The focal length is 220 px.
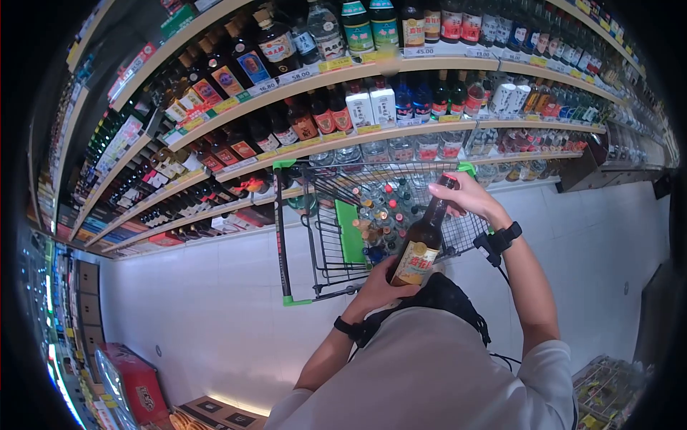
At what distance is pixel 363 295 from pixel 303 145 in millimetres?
673

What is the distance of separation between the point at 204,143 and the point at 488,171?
5.315 feet

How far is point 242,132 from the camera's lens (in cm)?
73.6

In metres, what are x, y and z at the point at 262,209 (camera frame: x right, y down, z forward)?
(-0.625, -0.109, 1.447)

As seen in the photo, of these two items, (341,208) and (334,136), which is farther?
(341,208)

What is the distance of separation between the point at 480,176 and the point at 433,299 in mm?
1078

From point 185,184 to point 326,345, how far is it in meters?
1.140

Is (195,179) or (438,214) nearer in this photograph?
(438,214)

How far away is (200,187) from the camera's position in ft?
3.516

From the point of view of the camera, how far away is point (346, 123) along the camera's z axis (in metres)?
0.765

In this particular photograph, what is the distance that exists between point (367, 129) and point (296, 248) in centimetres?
101.8

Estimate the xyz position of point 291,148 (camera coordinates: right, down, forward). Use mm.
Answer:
(-253, -318, 856)

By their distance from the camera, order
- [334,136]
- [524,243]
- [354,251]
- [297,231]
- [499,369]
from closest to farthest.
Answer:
[499,369], [524,243], [334,136], [354,251], [297,231]

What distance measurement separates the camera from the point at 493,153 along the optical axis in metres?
1.034

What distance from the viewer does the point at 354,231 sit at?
0.952m

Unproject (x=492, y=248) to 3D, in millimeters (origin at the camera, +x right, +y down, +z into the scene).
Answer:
(269, 44, 363)

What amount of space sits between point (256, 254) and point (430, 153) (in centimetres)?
158.1

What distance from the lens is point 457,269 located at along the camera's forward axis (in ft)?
4.545

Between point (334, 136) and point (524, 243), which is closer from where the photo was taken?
point (524, 243)

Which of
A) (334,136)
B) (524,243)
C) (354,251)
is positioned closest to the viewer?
(524,243)

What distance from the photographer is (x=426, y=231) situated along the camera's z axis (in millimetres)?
394

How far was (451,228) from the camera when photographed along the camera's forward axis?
1.050 m

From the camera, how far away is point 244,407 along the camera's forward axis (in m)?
1.418
